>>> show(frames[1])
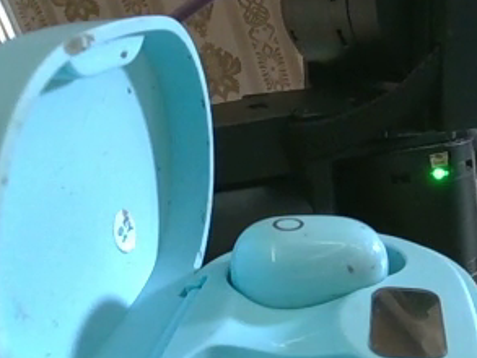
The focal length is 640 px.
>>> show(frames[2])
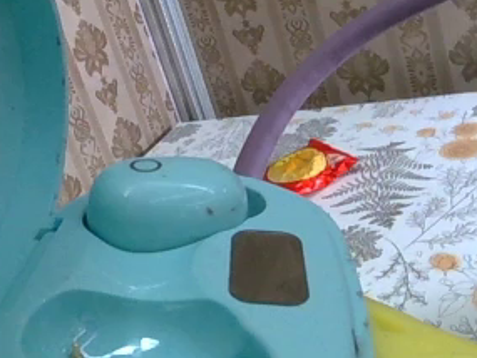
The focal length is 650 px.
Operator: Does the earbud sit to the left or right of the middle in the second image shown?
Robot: left
